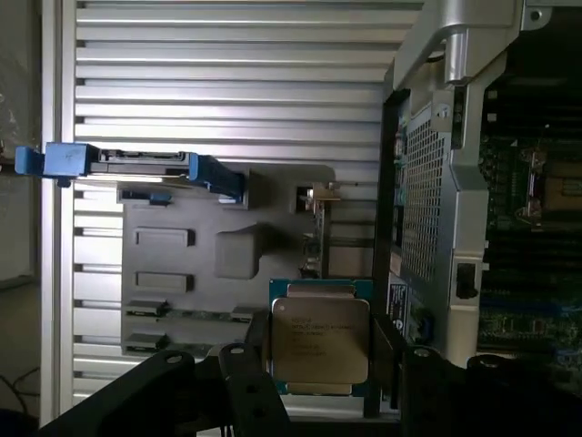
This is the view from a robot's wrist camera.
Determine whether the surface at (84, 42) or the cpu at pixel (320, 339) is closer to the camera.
The cpu at pixel (320, 339).
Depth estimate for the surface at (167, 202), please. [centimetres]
About 36.8 centimetres.
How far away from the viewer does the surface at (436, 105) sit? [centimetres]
About 20.8 centimetres.
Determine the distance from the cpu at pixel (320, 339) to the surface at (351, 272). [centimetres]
About 23.5 centimetres.
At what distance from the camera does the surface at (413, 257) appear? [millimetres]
About 270 millimetres.
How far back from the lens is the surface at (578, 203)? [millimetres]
About 334 millimetres.
